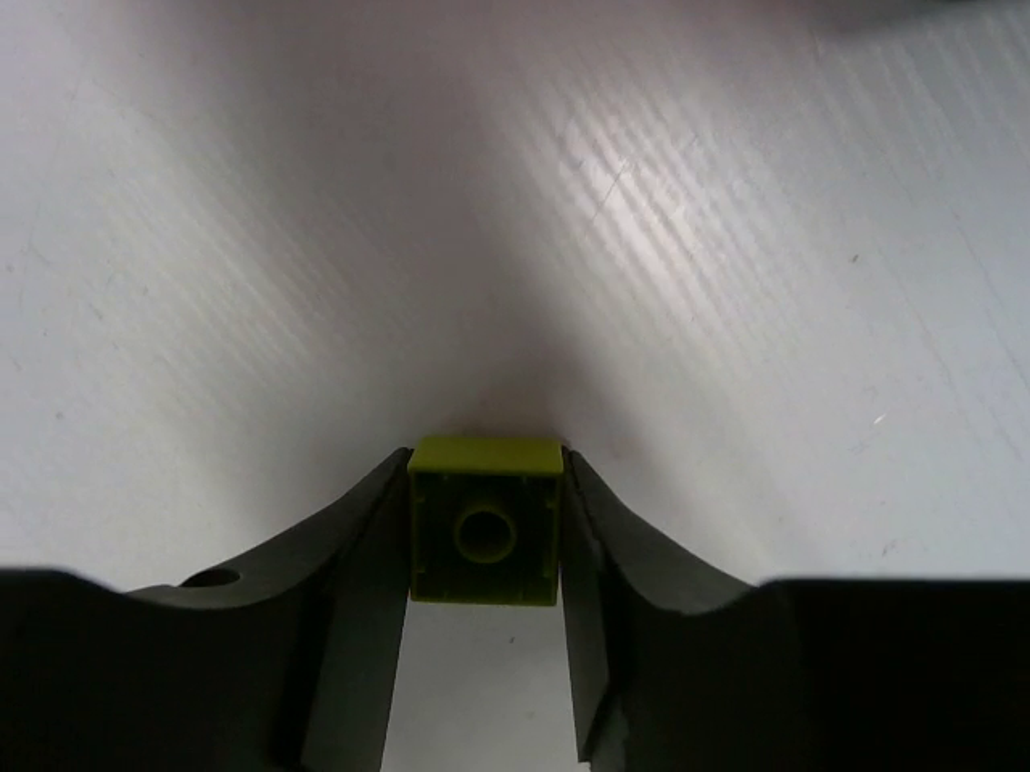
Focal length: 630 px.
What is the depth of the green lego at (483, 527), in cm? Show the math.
True span: about 3.5 cm
Edge pixels: (481, 602), (486, 438)
Apparent span = sqrt((486 - 481)^2 + (602 - 438)^2) = 164 px
Distance from the camera = focal length * true span / apparent span = 630 * 3.5 / 164 = 13.4 cm
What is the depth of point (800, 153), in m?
0.13
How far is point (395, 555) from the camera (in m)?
0.12
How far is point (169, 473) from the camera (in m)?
0.15
